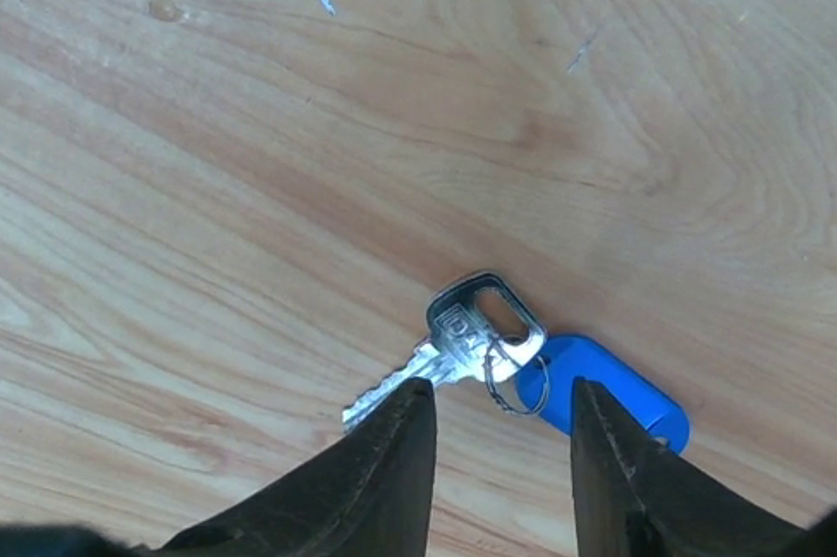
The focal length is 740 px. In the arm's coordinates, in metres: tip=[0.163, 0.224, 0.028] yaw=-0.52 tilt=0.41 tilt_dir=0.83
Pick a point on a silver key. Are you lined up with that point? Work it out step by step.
Silver key: pixel (466, 329)
Going straight down, the gripper lands at: (470, 359)
Gap right in the image ≈ 0.000 m
Gap up in the image ≈ 0.008 m
Image right, in the arm's axes = (cos(yaw), sin(yaw)) = (cos(-0.52), sin(-0.52)) = (0.868, -0.497)
Image up, in the arm's axes = (-sin(yaw), cos(yaw)) = (0.497, 0.868)
Move = gap right * image right + gap up * image up = 0.000 * (0.868, -0.497) + 0.008 * (0.497, 0.868) = (0.004, 0.007) m
New position = tip + move = (0.163, 0.224) + (0.004, 0.007) = (0.167, 0.231) m
Length of the move = sqrt(0.004^2 + 0.007^2) = 0.008 m
Lined up (within 0.02 m)? 0.008 < 0.02, so yes
